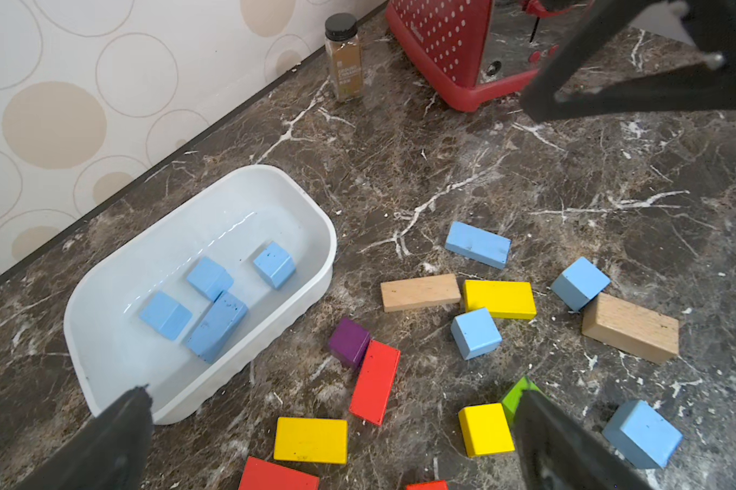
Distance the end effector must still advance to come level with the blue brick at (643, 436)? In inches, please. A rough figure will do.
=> About 4 in.
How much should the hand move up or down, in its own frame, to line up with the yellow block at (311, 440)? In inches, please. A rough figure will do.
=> Down: 8 in.
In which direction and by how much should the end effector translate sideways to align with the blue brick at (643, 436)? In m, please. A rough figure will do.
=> Right: 0.23 m.
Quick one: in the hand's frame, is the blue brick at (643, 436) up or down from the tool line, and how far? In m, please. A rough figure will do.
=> Down: 0.17 m.
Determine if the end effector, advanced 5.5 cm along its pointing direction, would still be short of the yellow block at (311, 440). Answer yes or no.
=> Yes.
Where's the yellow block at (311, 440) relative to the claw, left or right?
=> Left.
